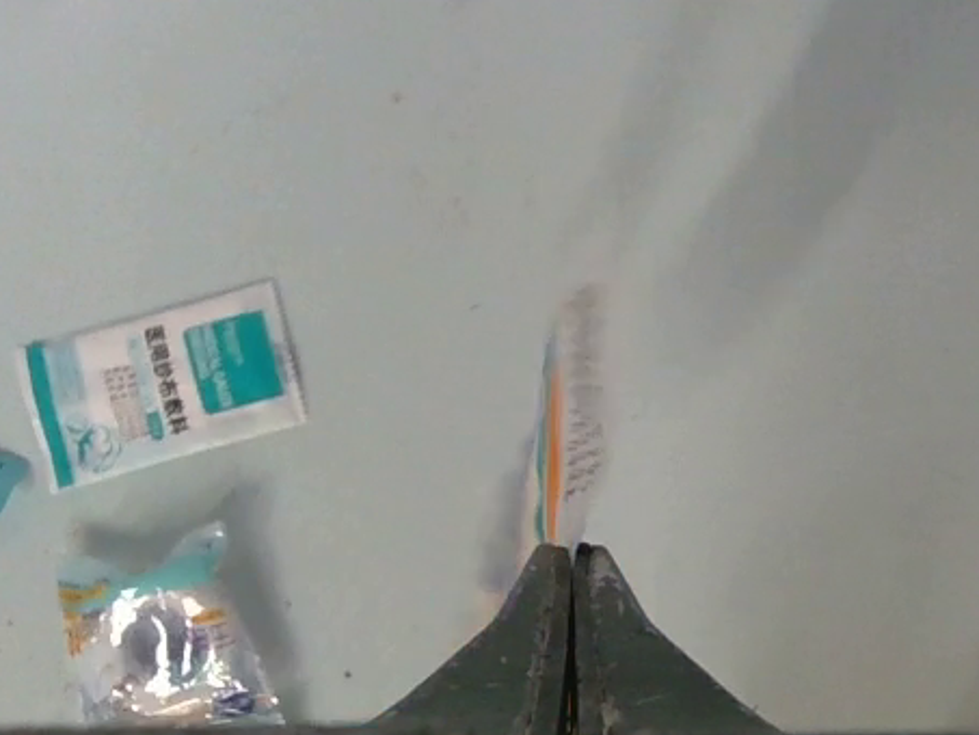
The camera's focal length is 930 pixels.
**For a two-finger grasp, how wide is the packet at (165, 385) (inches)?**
2.3in

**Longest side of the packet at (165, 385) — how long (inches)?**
4.0in

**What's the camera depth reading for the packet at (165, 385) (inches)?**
14.3in

